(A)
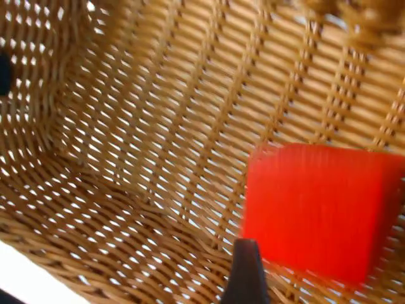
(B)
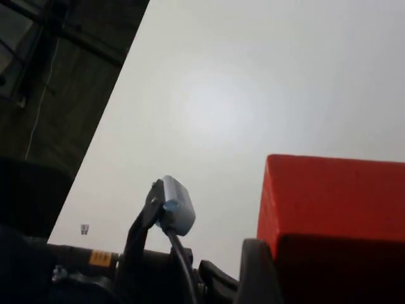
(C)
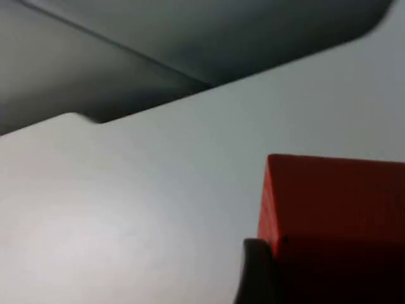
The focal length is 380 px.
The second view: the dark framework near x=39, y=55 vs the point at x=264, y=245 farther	the dark framework near x=39, y=55
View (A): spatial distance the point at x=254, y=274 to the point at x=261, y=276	0.002 m
